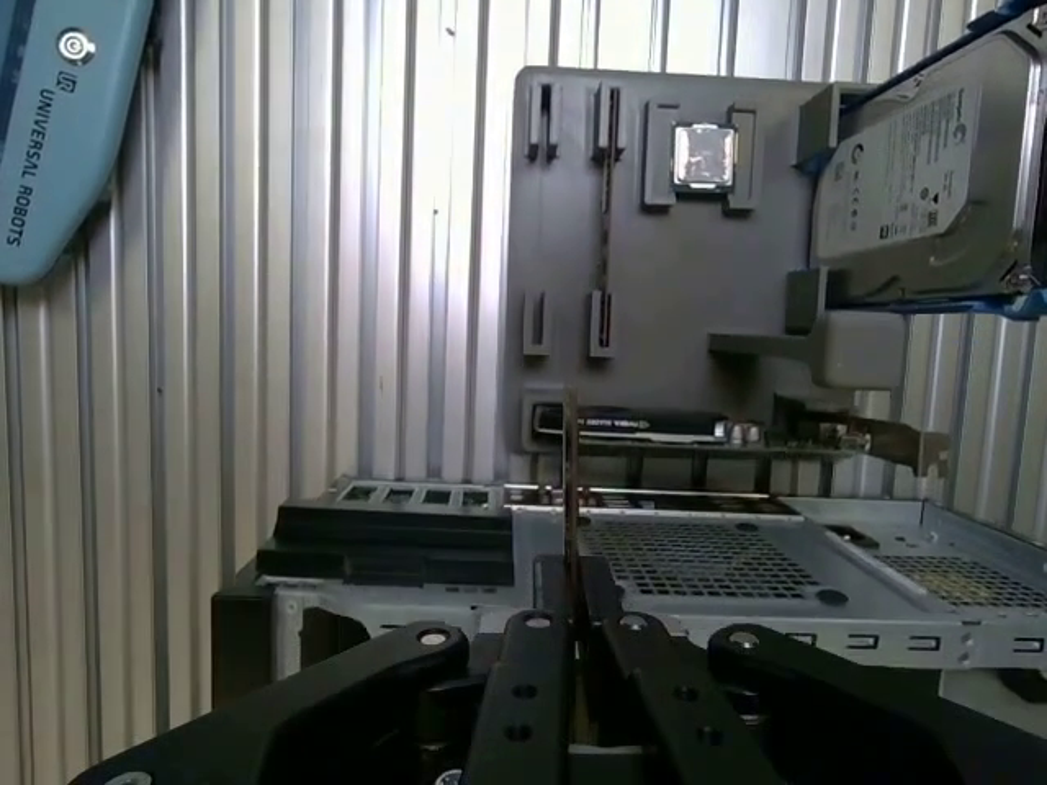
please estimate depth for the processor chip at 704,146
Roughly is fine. About 346 millimeters
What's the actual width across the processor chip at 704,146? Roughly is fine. About 33 millimeters
